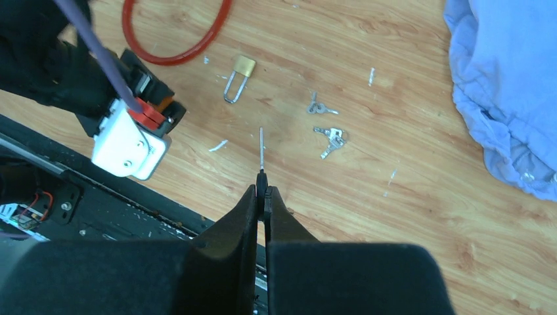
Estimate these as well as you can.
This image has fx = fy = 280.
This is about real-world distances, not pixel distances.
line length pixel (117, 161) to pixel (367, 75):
34.1 centimetres
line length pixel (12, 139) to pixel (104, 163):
44.1 centimetres
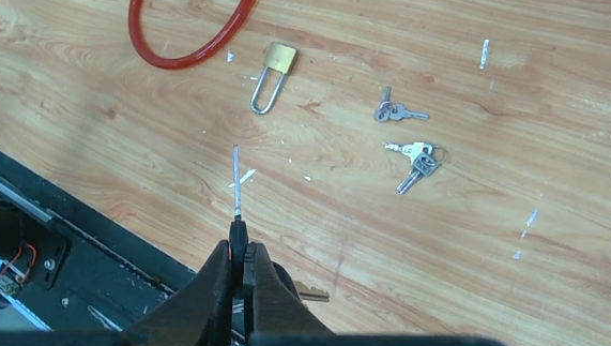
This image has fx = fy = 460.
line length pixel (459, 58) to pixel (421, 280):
19.4 centimetres
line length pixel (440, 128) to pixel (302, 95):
13.6 centimetres
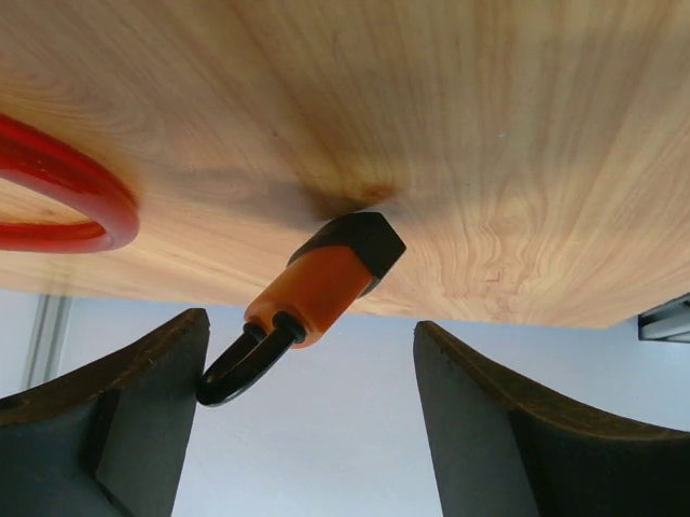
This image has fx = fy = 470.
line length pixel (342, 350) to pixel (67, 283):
30.1 centimetres
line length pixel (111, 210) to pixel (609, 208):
14.4 centimetres
